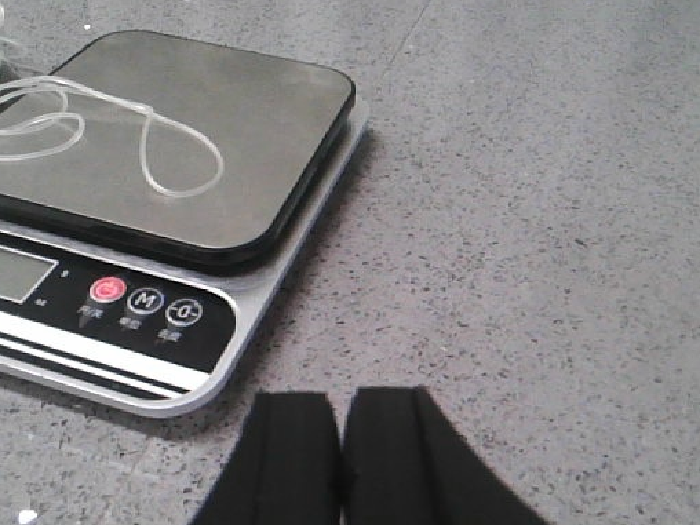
Say which is more distant from the camera: the spot at (x=507, y=330) or the spot at (x=99, y=361).
Answer:
spot at (x=507, y=330)
Say which is more distant from the camera: the spot at (x=200, y=516) or the scale at pixel (x=152, y=149).
Answer:
scale at pixel (x=152, y=149)
Say which is more distant from the camera: the spot at (x=651, y=76) or the spot at (x=668, y=517).
Answer:
spot at (x=651, y=76)
